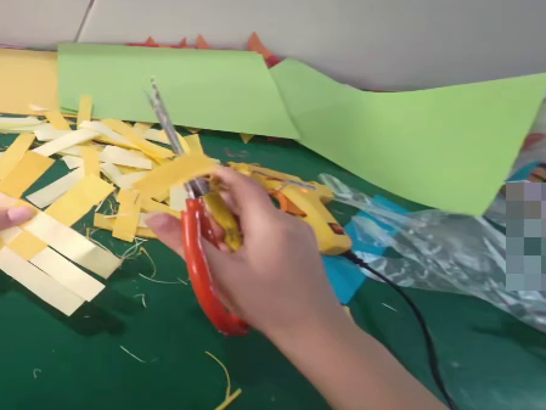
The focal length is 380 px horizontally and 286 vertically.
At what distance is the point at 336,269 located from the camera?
18.20 inches

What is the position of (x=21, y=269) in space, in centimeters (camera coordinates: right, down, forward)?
(-13.5, 6.3, 22.6)

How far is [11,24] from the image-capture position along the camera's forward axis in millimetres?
464

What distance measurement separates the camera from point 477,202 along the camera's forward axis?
24.77 inches

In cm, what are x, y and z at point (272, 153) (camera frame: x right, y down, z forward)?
(0.9, -8.0, 56.8)

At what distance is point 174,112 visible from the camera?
520 millimetres

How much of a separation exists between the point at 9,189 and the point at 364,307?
1.079ft

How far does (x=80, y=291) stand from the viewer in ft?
0.781

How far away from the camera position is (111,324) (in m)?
0.286

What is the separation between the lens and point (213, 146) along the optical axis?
52.5cm

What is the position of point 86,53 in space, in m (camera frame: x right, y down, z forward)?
(-0.210, -0.283, 0.514)

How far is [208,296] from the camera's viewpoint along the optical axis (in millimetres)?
235

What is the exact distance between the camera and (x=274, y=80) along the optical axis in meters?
0.641
